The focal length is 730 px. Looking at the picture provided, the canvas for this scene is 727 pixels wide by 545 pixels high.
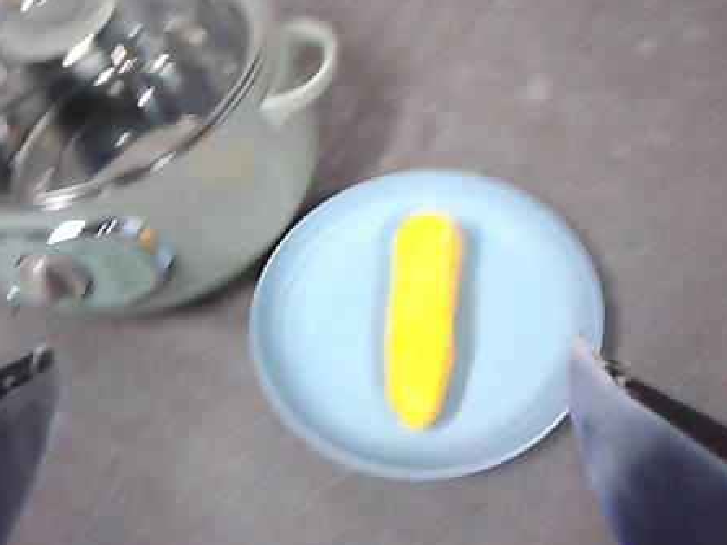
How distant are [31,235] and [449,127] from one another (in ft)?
0.961

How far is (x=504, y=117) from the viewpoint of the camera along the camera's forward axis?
1.719 ft

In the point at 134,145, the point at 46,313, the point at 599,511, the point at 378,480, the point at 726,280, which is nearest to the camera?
the point at 599,511

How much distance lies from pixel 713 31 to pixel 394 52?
22.9cm

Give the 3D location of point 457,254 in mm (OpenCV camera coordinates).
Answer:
(56, -11, 436)

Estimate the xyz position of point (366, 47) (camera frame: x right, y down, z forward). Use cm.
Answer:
(0.3, -18.2, 58.6)

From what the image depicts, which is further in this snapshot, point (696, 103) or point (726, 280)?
point (696, 103)

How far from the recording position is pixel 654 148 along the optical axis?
48.9 cm

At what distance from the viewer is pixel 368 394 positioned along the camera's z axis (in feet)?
1.395

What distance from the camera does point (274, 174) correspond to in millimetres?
437

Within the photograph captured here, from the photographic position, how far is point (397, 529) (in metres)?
0.388

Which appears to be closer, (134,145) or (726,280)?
(726,280)

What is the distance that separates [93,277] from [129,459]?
111mm

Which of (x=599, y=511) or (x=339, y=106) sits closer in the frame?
(x=599, y=511)

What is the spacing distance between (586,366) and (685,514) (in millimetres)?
31

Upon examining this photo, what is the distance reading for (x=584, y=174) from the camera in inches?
19.20

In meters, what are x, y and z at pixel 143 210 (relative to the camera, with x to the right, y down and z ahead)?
(-0.117, -0.033, 0.383)

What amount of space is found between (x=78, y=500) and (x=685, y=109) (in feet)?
1.492

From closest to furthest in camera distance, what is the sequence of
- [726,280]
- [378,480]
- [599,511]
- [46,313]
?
[599,511] < [378,480] < [726,280] < [46,313]

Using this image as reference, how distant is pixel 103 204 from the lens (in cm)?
37.1

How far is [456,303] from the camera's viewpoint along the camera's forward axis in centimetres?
44.8

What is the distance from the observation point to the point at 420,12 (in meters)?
0.598

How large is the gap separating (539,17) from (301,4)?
0.203 meters
